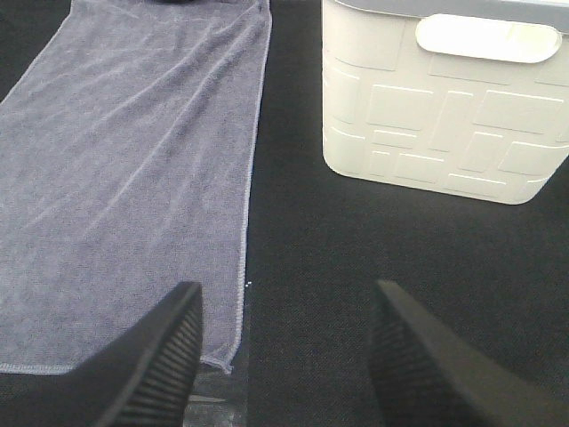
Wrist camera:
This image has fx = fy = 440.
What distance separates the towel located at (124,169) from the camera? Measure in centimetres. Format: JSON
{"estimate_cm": 47.2}
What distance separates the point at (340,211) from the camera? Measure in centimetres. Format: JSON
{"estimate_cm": 43.8}
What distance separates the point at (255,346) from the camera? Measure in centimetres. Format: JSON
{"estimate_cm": 35.5}
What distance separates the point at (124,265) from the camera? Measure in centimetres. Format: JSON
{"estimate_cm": 40.1}
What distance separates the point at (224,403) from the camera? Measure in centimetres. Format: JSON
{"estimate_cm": 33.0}
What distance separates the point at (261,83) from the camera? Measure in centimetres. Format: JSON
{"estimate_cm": 56.0}
